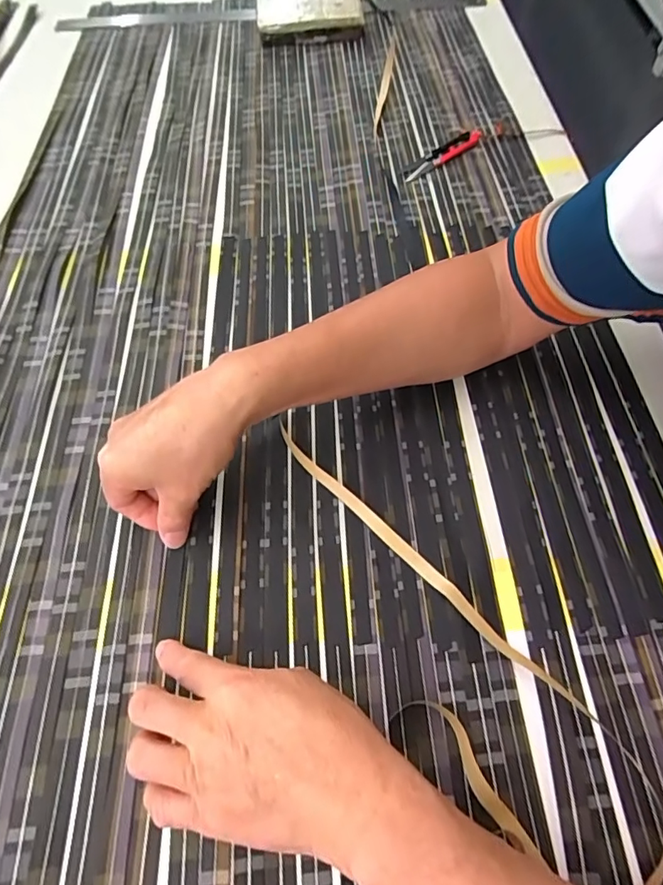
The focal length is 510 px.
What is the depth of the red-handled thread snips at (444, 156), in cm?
56.2
